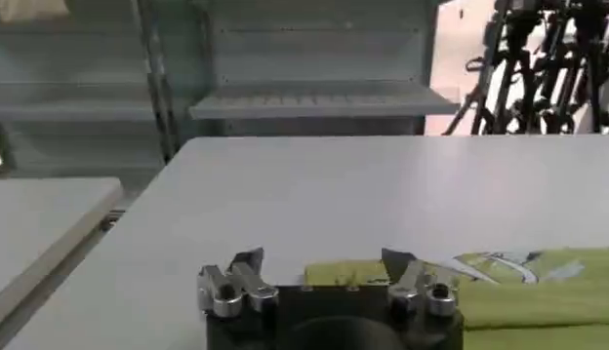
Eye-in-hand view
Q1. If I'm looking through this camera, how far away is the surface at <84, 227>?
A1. Close to 0.38 m.

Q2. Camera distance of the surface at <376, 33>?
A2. Somewhere near 1.31 m.

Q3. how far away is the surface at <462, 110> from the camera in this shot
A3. Roughly 1.41 m from the viewpoint.

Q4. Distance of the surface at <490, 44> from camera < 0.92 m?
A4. no

